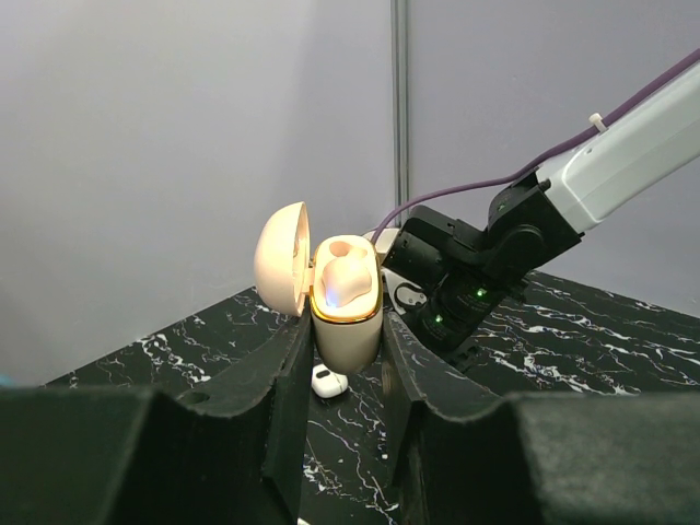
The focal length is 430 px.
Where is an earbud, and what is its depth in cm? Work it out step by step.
Location: (346, 276)
Edges: (324, 282), (369, 272)
Span in pixels = √((369 − 324)² + (282 − 272)²) = 46 px
Real span ≈ 1.4 cm
Depth = focal length × real span / span in pixels = 430 × 1.4 / 46 = 13.1 cm
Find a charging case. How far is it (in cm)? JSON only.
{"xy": [348, 330], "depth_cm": 12.5}
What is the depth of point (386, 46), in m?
0.895
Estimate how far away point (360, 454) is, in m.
0.473
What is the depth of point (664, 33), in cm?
60.9
